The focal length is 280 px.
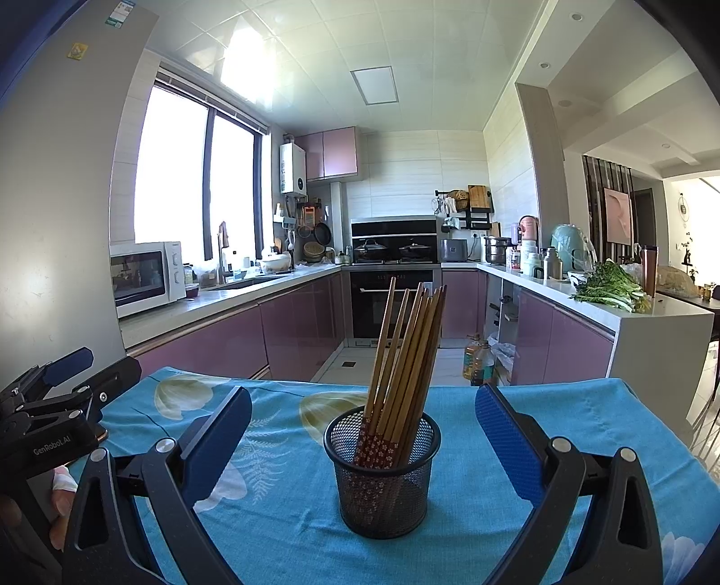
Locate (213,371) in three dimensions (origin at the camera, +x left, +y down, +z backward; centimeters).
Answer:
(54.1, 21.7, -89.0)

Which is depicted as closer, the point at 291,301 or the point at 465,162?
the point at 291,301

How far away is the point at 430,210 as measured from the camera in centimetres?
275.5

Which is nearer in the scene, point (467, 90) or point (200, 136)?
point (200, 136)

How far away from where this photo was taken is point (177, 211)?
1387mm

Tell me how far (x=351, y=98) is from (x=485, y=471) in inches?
101.45

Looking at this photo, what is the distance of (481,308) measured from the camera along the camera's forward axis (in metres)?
2.29

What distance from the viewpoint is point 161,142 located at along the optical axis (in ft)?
3.67

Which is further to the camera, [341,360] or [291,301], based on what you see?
[341,360]

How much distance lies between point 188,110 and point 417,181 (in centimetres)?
232.8

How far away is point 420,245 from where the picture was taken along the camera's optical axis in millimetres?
2558

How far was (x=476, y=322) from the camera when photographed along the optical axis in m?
2.39

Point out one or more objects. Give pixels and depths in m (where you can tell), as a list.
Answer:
- blue flowered tablecloth [279,504]: 0.218 m
- microwave [144,277]: 0.765 m
- black mesh cup [383,473]

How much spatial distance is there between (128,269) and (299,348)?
3.777ft

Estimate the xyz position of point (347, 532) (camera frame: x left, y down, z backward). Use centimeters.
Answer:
(1.3, 19.6, -18.7)

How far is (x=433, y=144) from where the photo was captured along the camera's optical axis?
257.8 cm

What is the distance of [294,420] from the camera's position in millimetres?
361

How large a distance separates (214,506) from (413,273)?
2.36 m
